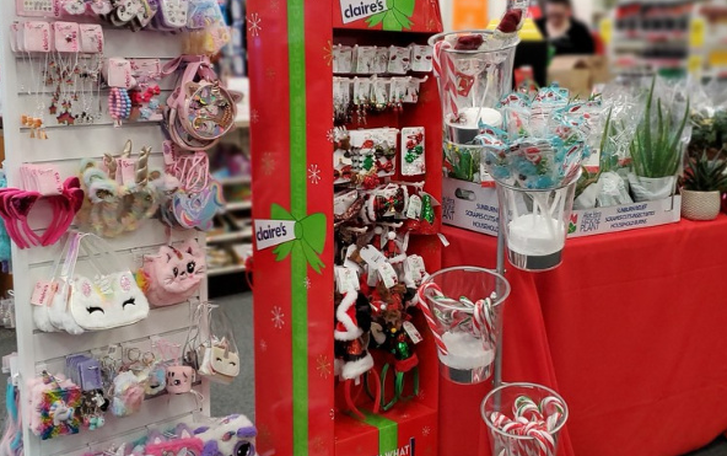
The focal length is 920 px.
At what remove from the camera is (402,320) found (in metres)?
2.82

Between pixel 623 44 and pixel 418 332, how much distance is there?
6.94 metres

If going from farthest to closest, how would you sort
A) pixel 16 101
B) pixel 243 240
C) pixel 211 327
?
1. pixel 243 240
2. pixel 211 327
3. pixel 16 101

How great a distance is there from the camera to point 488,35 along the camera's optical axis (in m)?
2.42

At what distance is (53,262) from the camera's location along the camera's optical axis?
253 centimetres

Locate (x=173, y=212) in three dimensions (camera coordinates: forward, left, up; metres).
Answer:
(2.64, 0.53, 0.04)

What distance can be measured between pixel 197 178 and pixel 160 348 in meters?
0.52

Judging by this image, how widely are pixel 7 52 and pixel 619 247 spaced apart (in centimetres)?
186

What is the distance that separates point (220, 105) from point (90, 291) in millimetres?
628

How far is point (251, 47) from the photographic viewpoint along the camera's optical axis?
281 centimetres

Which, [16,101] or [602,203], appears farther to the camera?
[602,203]

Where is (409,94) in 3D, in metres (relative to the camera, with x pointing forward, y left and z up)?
(2.81, -0.14, 0.41)

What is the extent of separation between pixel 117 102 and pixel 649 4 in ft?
24.1

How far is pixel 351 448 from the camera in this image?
108 inches

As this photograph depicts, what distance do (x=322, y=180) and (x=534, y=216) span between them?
606mm

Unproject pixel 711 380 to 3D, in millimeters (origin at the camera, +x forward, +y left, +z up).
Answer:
(3349, -1291, -565)

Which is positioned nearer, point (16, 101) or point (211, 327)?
point (16, 101)

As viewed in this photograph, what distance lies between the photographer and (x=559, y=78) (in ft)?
18.3

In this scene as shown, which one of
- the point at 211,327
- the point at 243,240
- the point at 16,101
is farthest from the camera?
the point at 243,240

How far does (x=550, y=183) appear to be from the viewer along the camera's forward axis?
93.1 inches

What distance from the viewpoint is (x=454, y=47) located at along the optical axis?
2433mm

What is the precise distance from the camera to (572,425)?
9.72ft

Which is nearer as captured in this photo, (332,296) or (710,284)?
(332,296)
